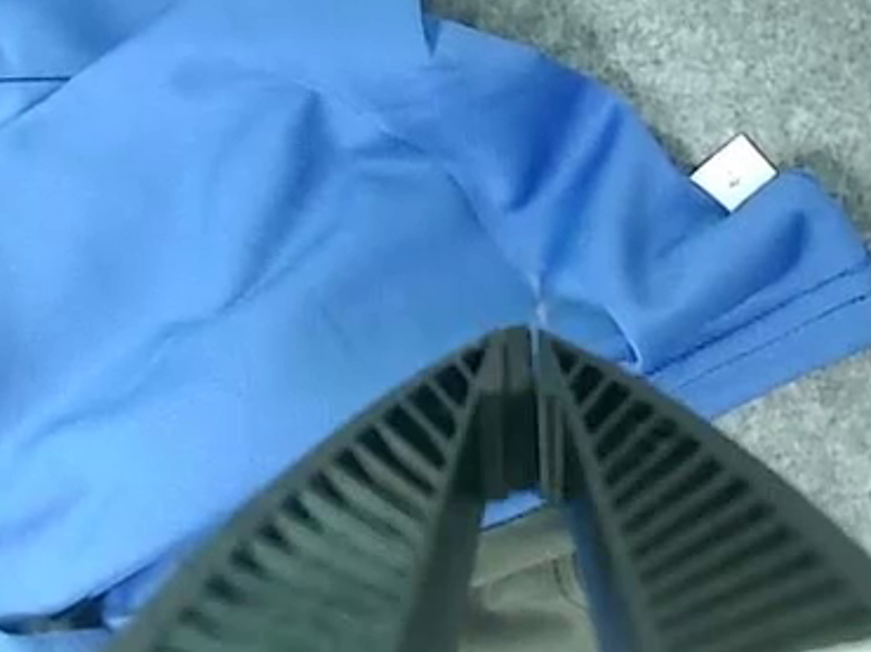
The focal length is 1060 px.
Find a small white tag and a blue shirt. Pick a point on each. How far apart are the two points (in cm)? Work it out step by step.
Small white tag: at (730, 175), depth ≈ 25.2 cm
Blue shirt: at (198, 182), depth ≈ 23.1 cm
Gap across the image ≈ 11.8 cm
Depth gap = 25.2 − 23.1 = 2.1 cm
Total distance = √(gap across the image² + depth gap²) = √(11.8² + 2.1²) = 12.0 cm
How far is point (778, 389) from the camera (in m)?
0.256
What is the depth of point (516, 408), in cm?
12.2
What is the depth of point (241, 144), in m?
0.231
